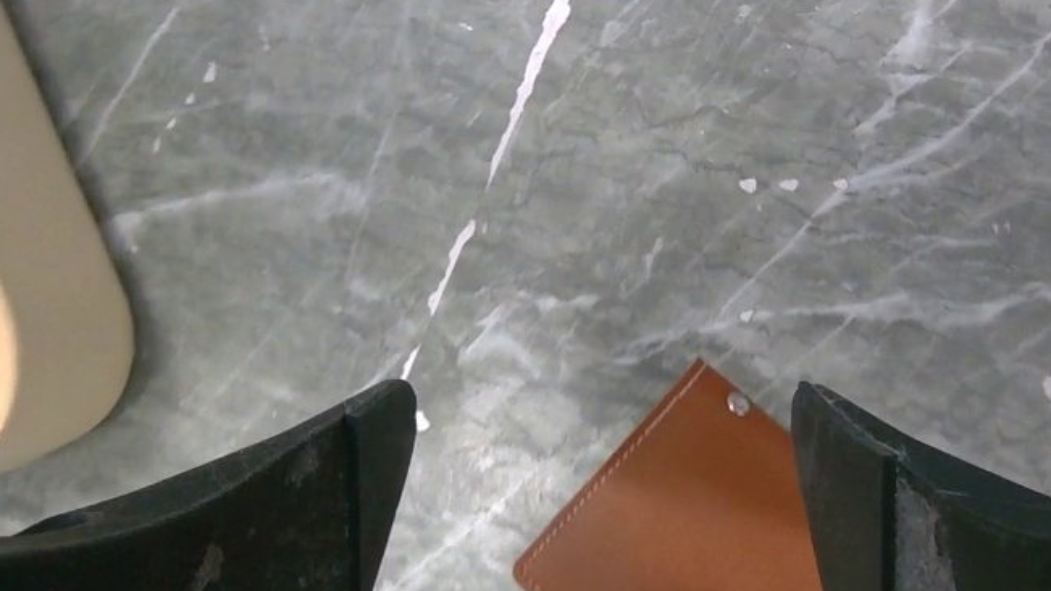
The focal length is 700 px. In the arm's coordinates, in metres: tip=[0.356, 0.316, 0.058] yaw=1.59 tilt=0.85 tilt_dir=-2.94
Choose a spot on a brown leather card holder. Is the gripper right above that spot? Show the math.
Brown leather card holder: at (669, 561)
Going straight down, the gripper lands at: (646, 369)
Error right in the image ≈ 0.009 m
Error up in the image ≈ -0.051 m
Image right, in the arm's axes = (cos(yaw), sin(yaw)) = (cos(1.59), sin(1.59)) = (-0.019, 1.000)
Image up, in the arm's axes = (-sin(yaw), cos(yaw)) = (-1.000, -0.019)
Move = error right * image right + error up * image up = 0.009 * (-0.019, 1.000) + (-0.051) * (-1.000, -0.019) = (0.051, 0.010) m
Target = tip + move = (0.356, 0.316) + (0.051, 0.010) = (0.407, 0.326) m
Distance to move = sqrt(0.051^2 + 0.010^2) = 0.052 m
Lined up (within 0.02 m)? 0.052 >= 0.02, so no
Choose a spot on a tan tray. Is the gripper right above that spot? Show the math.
Tan tray: at (33, 331)
Going straight down, the gripper lands at: (646, 369)
Error right in the image ≈ -0.166 m
Error up in the image ≈ 0.011 m
Image right, in the arm's axes = (cos(yaw), sin(yaw)) = (cos(1.59), sin(1.59)) = (-0.019, 1.000)
Image up, in the arm's axes = (-sin(yaw), cos(yaw)) = (-1.000, -0.019)
Move = error right * image right + error up * image up = -0.166 * (-0.019, 1.000) + 0.011 * (-1.000, -0.019) = (-0.008, -0.166) m
Target = tip + move = (0.356, 0.316) + (-0.008, -0.166) = (0.348, 0.150) m
Distance to move = sqrt((-0.008)^2 + (-0.166)^2) = 0.166 m
Lined up (within 0.02 m)? 0.166 >= 0.02, so no
